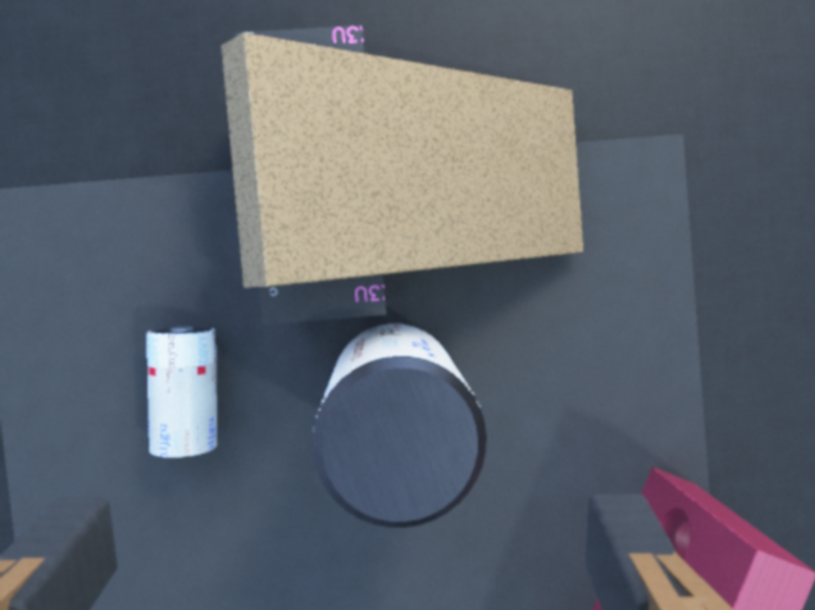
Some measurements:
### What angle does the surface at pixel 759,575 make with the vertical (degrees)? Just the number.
90

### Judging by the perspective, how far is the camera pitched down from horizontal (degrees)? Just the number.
85

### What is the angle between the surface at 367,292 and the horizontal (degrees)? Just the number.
0

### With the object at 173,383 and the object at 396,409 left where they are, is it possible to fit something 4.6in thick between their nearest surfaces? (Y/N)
N

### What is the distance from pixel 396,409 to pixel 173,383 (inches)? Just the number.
5.5

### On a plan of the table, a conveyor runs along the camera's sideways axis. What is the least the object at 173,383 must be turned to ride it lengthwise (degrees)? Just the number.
90

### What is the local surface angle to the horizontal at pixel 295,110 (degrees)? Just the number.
39

